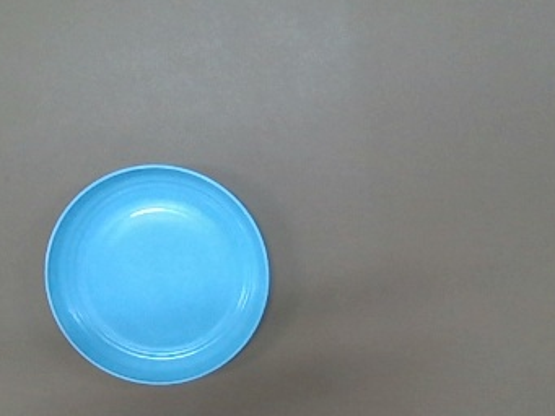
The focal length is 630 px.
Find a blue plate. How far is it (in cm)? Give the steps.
Pixel: (157, 252)
Endpoints: (46, 274), (267, 274)
Size in pixels = 267 − 46 = 221 px
Actual size ≈ 19.7 cm
Depth = focal length × actual size / size in pixels = 630 × 19.7 / 221 = 56.2 cm
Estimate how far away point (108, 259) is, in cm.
57.3
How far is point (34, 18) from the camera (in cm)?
54.1
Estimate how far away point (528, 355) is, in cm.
60.5
